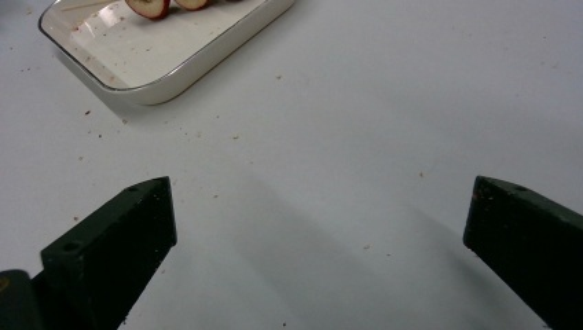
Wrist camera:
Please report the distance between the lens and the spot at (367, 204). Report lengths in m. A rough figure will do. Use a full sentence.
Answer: In this image, the depth of the spot at (367, 204) is roughly 0.12 m.
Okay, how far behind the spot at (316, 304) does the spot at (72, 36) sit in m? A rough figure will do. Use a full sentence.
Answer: The camera's distance to the spot at (72, 36) is greater than its distance to the spot at (316, 304) by 0.12 m.
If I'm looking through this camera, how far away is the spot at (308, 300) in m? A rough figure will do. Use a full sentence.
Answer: The spot at (308, 300) lies at roughly 0.10 m from the camera.
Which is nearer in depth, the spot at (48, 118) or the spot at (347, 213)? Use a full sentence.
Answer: When the spot at (48, 118) and the spot at (347, 213) are compared by distance to the camera, the closer is the spot at (347, 213).
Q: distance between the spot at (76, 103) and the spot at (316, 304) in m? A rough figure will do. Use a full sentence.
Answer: The spot at (76, 103) and the spot at (316, 304) are 0.18 m apart.
